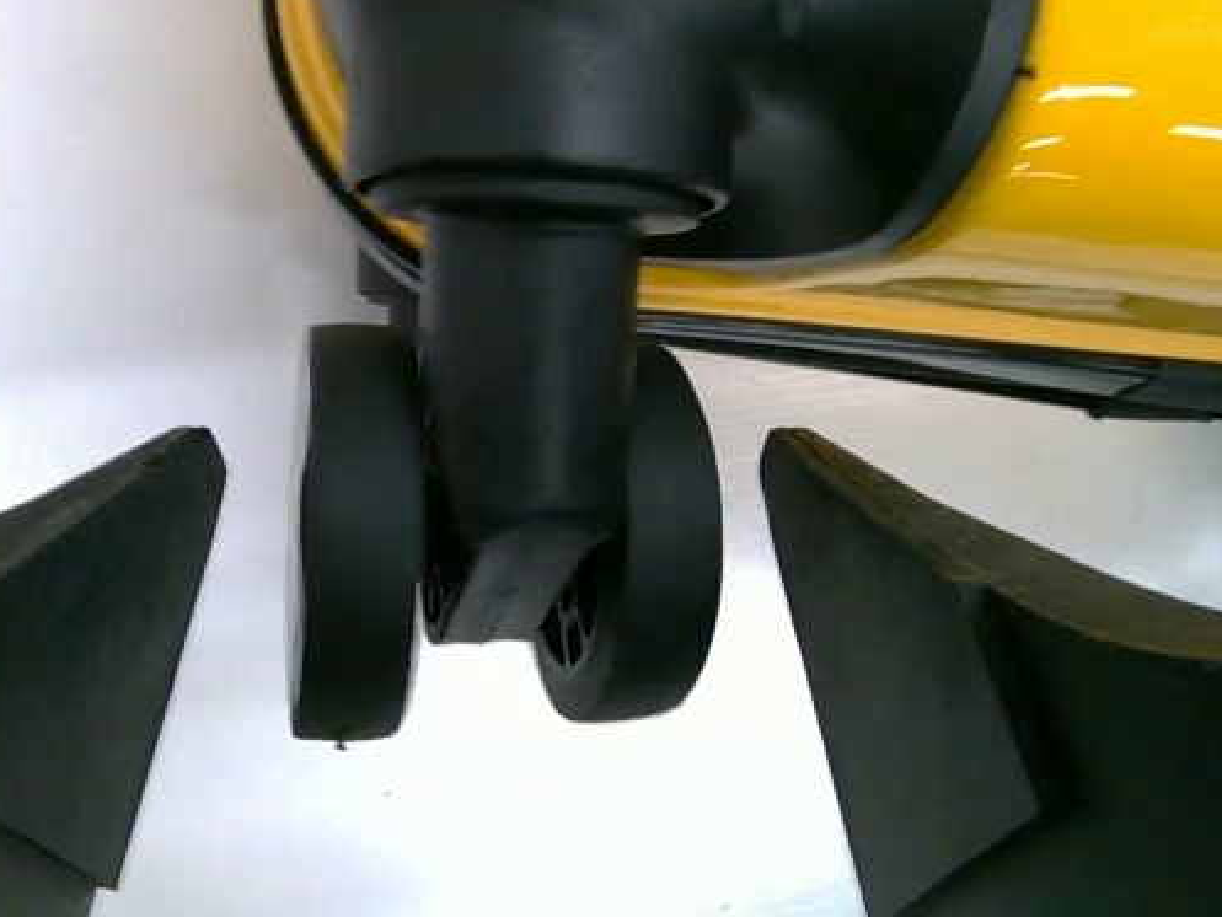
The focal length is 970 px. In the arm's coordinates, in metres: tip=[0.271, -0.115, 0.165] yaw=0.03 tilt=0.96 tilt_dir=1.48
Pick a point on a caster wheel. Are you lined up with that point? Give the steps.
Caster wheel: at (625, 640)
Spot straight below the gripper: (488, 445)
Error right in the picture: about 0.013 m
Error up in the picture: about -0.022 m
Picture right, in the arm's axes = (cos(yaw), sin(yaw)) = (cos(0.03), sin(0.03)) = (1.000, 0.030)
Picture up, in the arm's axes = (-sin(yaw), cos(yaw)) = (-0.030, 1.000)
Move = error right * picture right + error up * picture up = 0.013 * (1.000, 0.030) + (-0.022) * (-0.030, 1.000) = (0.014, -0.022) m
Goal = tip + move = (0.271, -0.115) + (0.014, -0.022) = (0.285, -0.137) m
Distance to move = sqrt(0.014^2 + (-0.022)^2) = 0.026 m
Lined up (within 0.02 m)? 0.026 >= 0.02, so no
